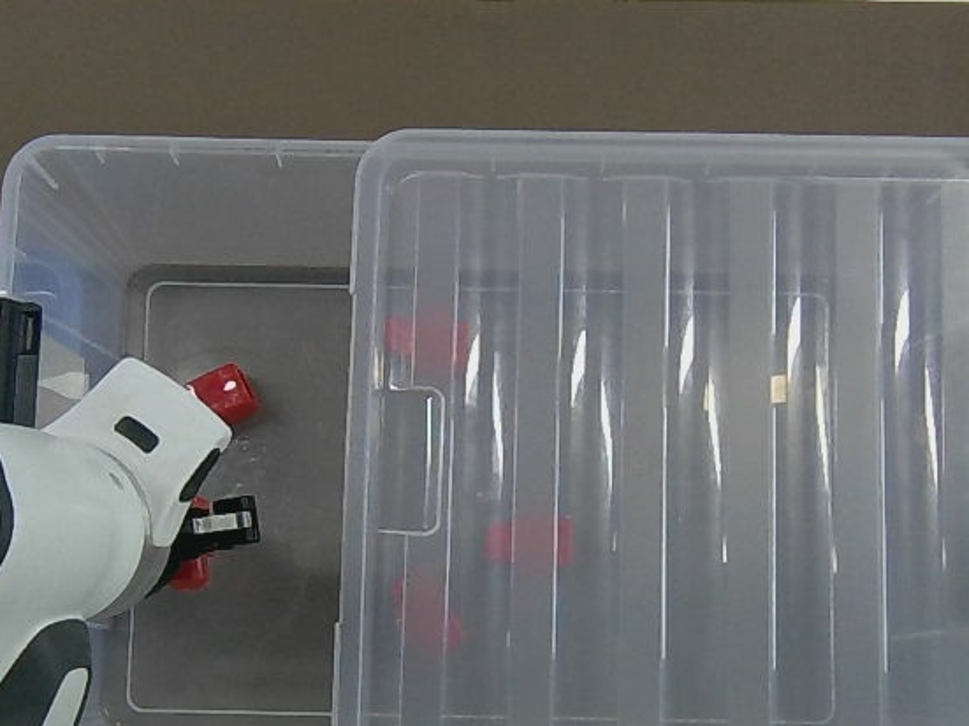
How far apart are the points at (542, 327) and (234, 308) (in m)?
0.282
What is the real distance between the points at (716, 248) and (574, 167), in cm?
9.5
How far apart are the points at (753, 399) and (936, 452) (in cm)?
10.6
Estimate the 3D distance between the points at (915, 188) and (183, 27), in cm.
53.5
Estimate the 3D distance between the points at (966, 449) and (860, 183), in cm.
16.5
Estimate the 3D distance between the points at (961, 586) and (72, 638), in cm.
47.5
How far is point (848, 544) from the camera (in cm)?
67.8
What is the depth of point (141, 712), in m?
0.841
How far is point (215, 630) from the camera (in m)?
0.844
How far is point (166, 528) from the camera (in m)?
0.571
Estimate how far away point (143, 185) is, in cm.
88.3
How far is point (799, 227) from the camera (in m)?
0.694
